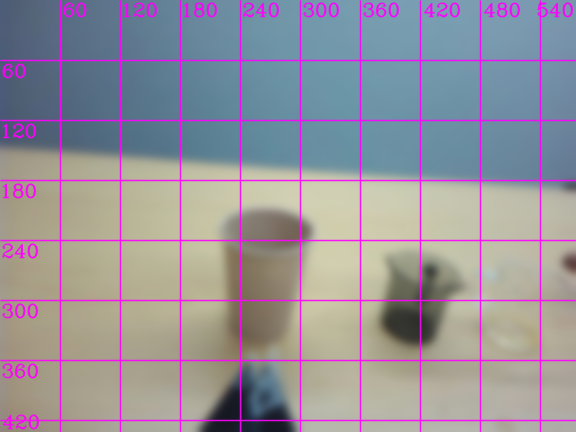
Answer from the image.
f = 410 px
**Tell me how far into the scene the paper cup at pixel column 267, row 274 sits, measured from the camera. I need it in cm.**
30

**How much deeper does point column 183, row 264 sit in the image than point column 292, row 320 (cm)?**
6

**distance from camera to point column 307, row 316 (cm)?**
37

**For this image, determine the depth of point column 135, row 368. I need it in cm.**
30

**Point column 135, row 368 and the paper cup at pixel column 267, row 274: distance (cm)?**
12

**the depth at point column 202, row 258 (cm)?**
44

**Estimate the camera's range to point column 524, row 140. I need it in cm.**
73

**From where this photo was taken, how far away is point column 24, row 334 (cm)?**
32

